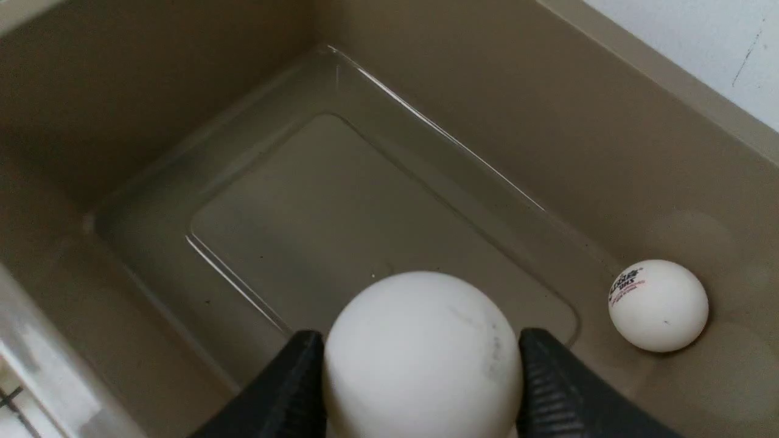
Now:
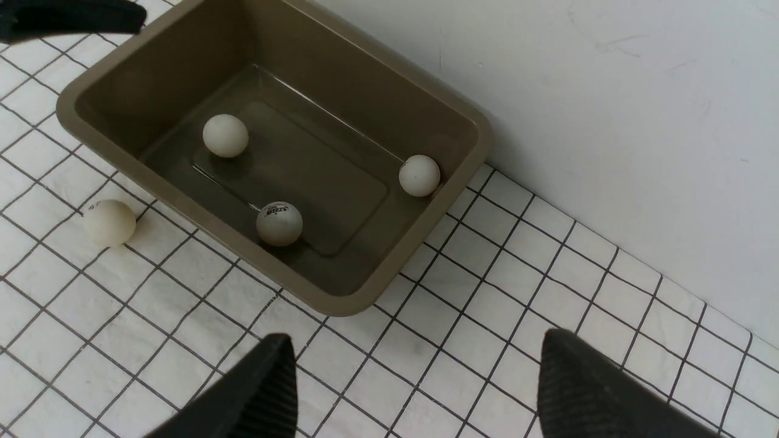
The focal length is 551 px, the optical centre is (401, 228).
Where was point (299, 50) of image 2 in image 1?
[420, 22]
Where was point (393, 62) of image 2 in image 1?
[644, 55]
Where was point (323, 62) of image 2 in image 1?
[469, 49]
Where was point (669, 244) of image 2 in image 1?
out of view
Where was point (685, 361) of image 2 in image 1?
out of view
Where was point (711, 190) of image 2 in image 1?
out of view
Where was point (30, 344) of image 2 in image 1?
out of view
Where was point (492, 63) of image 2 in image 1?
out of view
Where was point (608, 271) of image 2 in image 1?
out of view
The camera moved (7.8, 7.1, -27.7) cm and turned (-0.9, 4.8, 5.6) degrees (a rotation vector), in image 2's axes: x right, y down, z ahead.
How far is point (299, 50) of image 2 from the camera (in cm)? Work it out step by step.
Match in image 1: (420, 22)
Lens distortion: small
Without the rotation = (420, 22) rotated by (0.9, -4.8, -5.6) degrees = (353, 13)
Disparity in x = 353 - 299 = 54 px
Pixels from centre = 353 - 401 = -48 px
Depth = (focal length * move right - pixels from centre * move ahead) / disparity = (551 * 7.8 - (-48) * (-27.7)) / 54 = (4297.8 - 1329.6) / 54 = 2968.2 / 54 = 55.0 cm
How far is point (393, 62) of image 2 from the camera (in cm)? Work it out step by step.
Match in image 1: (644, 55)
Lens distortion: small
Without the rotation = (644, 55) rotated by (0.9, -4.8, -5.6) degrees = (574, 31)
Disparity in x = 574 - 393 = 181 px
Pixels from centre = 574 - 401 = 173 px
Depth = (focal length * move right - pixels from centre * move ahead) / disparity = (551 * 7.8 - 173 * (-27.7)) / 181 = (4297.8 - (-4792.1)) / 181 = 9089.9 / 181 = 50.2 cm
